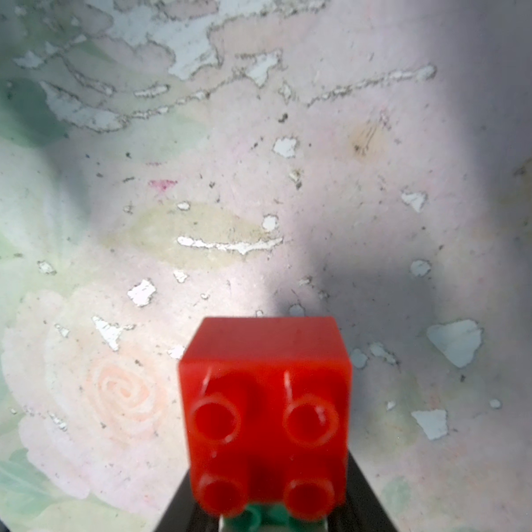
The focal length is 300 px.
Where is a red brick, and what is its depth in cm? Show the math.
Pixel: (265, 404)
Edges: (185, 424), (348, 424)
Apparent size = 348 - 185 = 163 px
Physical size ≈ 3.3 cm
Distance from the camera = focal length · physical size / apparent size = 300 · 3.3 / 163 = 6.1 cm
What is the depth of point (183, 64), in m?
0.10
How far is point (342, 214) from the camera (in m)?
0.11
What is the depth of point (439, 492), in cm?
13.2
